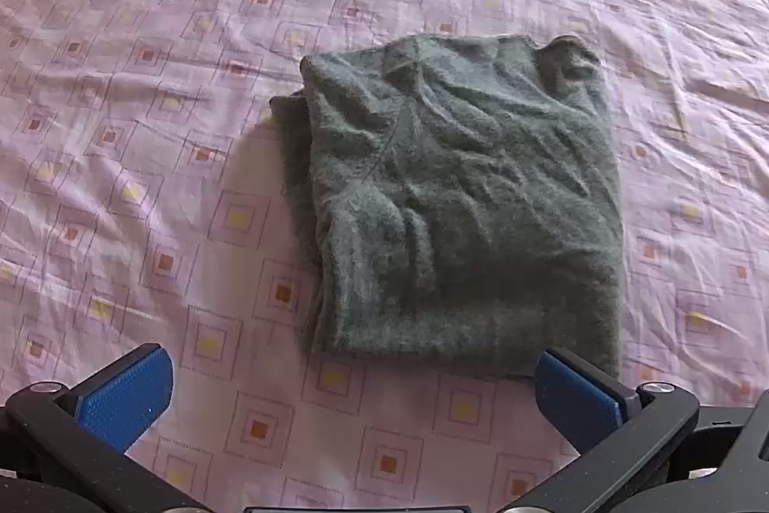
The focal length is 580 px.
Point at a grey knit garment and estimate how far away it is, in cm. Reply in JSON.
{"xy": [463, 205], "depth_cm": 33.9}
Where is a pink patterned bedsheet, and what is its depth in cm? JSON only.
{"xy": [128, 72], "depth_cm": 44.6}
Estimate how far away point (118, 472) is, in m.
0.07
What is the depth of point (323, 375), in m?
0.34
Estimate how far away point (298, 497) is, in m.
0.30
